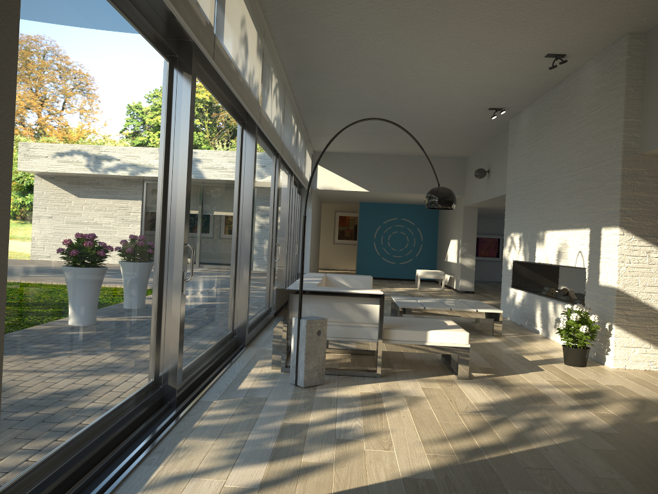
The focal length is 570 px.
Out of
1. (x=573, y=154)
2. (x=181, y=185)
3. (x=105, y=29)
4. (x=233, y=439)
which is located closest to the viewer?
(x=105, y=29)

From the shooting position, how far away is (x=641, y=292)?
16.9ft

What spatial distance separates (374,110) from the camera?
341 inches

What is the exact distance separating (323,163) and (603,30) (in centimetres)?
825

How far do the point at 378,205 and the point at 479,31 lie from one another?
1110cm

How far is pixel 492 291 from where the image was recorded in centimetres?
1399

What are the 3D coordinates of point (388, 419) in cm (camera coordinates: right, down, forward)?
(35, 106, 335)

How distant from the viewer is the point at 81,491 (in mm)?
2283

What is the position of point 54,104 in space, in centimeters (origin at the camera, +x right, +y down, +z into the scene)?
(-102, -50, 212)

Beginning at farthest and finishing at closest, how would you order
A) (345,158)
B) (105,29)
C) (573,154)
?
(345,158) → (573,154) → (105,29)

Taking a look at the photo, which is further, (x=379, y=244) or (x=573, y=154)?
(x=379, y=244)

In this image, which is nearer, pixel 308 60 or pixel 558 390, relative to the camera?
pixel 558 390

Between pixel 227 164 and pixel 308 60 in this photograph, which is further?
pixel 308 60

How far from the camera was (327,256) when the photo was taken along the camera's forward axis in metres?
20.2

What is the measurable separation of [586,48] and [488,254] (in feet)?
39.9

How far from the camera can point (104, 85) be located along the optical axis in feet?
8.34

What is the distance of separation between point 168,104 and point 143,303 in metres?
1.20

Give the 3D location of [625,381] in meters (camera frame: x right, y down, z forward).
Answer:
(2.44, 1.16, 4.68)

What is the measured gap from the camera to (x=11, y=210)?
1.88 m

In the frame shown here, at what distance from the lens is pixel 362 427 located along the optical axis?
319 cm

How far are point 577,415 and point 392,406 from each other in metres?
1.18

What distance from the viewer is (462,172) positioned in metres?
12.9

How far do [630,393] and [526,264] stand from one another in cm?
424
